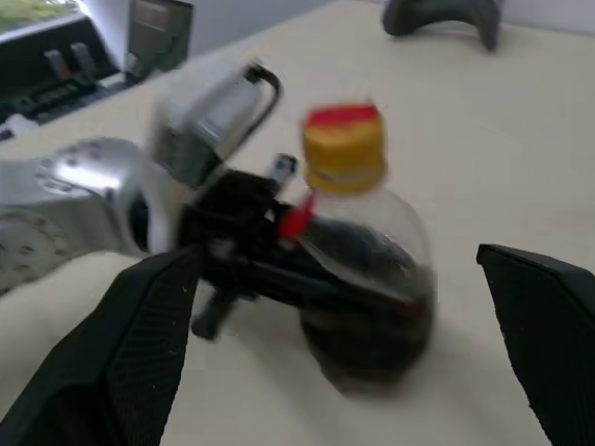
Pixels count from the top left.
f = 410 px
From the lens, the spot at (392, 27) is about 61.0 centimeters away.
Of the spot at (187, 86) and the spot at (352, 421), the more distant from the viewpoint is the spot at (352, 421).
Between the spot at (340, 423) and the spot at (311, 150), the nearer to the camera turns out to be the spot at (311, 150).
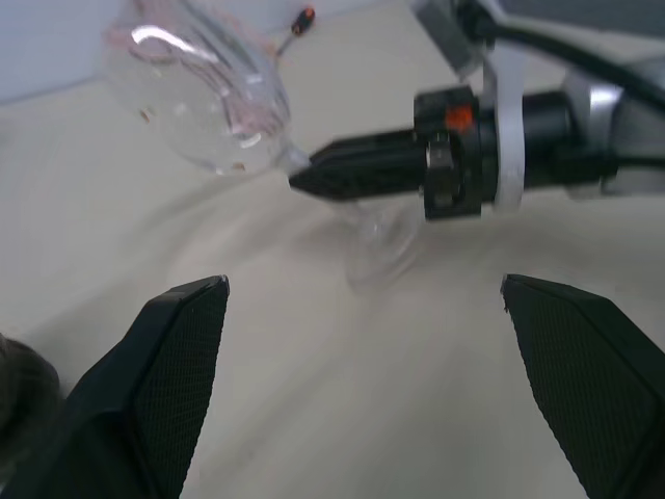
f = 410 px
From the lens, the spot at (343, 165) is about 21.3 centimeters away.
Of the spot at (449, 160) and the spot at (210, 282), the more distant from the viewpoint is the spot at (449, 160).
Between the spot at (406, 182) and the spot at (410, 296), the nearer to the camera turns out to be the spot at (406, 182).
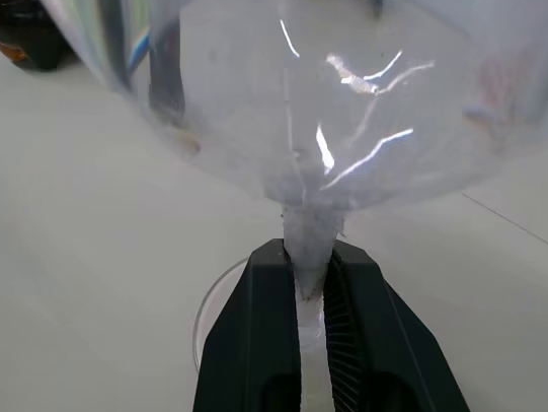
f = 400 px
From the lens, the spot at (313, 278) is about 8.4 centimeters away.
